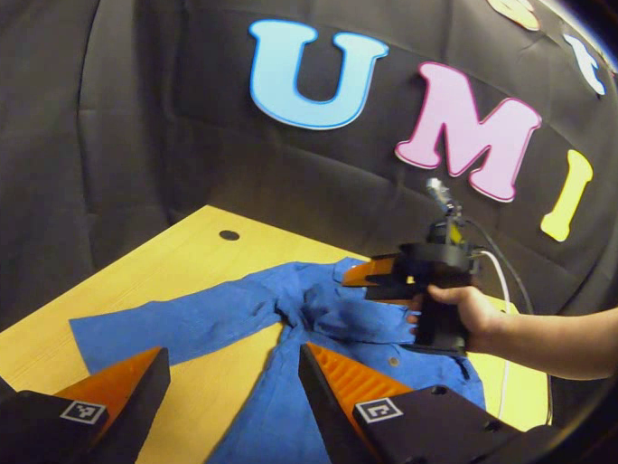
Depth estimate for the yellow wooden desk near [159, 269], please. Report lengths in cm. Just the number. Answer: 47.7
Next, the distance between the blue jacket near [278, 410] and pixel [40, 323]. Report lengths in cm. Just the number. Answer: 35.6
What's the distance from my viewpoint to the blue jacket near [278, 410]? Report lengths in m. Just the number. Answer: 0.289
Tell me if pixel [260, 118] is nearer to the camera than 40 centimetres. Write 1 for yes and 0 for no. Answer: 0
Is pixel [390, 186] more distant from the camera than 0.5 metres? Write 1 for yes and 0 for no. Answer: 1
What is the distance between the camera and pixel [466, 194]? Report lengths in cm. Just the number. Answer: 67.2
